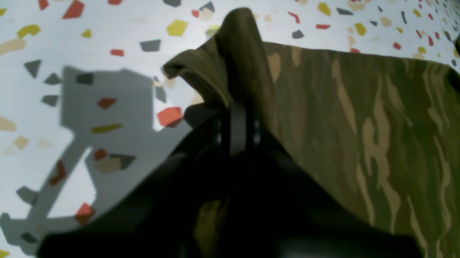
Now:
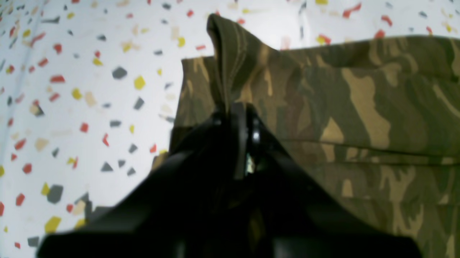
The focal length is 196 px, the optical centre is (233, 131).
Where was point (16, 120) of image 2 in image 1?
out of view
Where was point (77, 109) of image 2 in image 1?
out of view
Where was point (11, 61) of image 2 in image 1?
out of view
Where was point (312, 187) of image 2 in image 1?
on the gripper
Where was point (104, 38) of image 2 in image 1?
out of view
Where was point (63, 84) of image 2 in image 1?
out of view
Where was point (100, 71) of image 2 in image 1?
out of view
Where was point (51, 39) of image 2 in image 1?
out of view
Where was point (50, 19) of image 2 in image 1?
out of view
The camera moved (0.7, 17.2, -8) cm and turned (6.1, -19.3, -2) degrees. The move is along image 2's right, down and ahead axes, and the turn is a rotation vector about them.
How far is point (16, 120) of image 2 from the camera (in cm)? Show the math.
Same point in image 1: out of view, so can't triangulate
Depth by eye ≈ 17.3 cm
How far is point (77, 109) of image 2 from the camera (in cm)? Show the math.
Same point in image 1: out of view, so can't triangulate
Depth by eye ≈ 17.9 cm
